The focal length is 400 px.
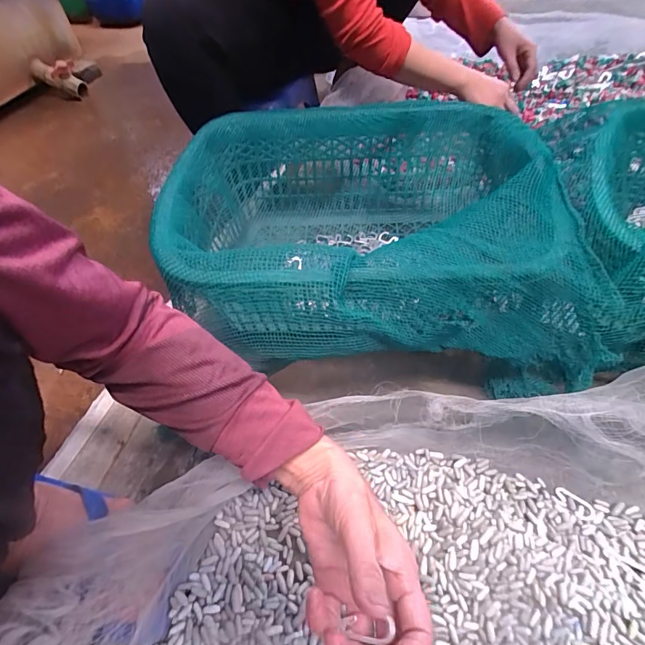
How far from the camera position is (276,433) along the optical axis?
309 millimetres

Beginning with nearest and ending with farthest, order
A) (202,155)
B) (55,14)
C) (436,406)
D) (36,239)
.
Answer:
(36,239)
(436,406)
(202,155)
(55,14)

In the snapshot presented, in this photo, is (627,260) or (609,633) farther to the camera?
(627,260)

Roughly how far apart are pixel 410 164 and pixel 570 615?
589 millimetres

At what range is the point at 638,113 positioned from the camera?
1.878 ft

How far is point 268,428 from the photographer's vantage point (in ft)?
1.02

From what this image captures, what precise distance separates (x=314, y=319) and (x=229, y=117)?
35.5 cm

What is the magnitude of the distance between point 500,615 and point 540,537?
0.07 m

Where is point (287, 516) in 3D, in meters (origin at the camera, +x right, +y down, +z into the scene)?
(-0.035, 0.198, 0.414)

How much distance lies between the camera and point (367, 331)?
41.4 centimetres

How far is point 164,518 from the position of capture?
0.34 meters

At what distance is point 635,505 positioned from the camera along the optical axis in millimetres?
398

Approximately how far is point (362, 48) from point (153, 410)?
27.77 inches

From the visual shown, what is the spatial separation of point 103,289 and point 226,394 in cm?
11.5

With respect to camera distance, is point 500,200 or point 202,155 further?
point 202,155

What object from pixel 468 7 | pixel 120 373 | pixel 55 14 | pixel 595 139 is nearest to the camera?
pixel 120 373

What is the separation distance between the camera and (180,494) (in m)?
0.36

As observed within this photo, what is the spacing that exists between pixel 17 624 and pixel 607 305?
560 mm

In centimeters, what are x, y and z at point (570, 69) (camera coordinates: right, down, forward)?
(60.2, -61.4, 98.1)

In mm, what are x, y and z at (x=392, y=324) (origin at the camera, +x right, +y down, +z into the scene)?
(71, 2, 407)

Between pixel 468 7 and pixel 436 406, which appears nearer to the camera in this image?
pixel 436 406

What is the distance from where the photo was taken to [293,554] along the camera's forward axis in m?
0.40

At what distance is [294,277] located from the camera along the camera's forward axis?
412mm
